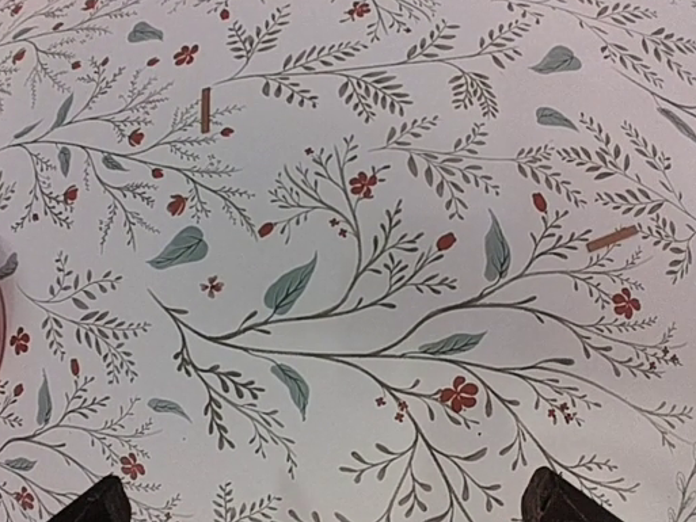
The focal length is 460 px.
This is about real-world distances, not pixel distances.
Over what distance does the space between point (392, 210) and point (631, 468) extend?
0.168 metres

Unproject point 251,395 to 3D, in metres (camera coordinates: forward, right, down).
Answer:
(0.202, -0.044, 0.061)

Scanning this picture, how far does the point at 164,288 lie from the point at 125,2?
223mm

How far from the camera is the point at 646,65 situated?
0.712ft

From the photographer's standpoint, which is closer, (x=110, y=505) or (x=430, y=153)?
(x=110, y=505)

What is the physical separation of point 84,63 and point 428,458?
1.054 feet

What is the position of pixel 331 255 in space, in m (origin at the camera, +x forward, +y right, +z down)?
(0.213, -0.007, -0.002)

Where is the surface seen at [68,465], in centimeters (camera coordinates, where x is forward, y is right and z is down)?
(20.3, -15.1, 11.2)

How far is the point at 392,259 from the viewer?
8.22 inches

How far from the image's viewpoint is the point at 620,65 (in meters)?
0.219

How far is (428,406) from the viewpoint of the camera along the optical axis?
19.2cm

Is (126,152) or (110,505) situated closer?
(110,505)

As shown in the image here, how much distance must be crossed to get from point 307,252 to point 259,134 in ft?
0.228

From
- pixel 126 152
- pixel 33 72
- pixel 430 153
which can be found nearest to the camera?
pixel 430 153

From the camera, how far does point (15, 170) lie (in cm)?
25.2

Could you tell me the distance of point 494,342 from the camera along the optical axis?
195mm

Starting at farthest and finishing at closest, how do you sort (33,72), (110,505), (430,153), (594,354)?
(33,72) → (430,153) → (594,354) → (110,505)

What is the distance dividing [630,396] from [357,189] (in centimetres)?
16.3

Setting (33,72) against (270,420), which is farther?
(33,72)

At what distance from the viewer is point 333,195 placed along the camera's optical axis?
21.9cm

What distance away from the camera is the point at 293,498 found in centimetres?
18.9

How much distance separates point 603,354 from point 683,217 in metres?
0.086

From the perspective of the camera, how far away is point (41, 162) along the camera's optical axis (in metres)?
0.250
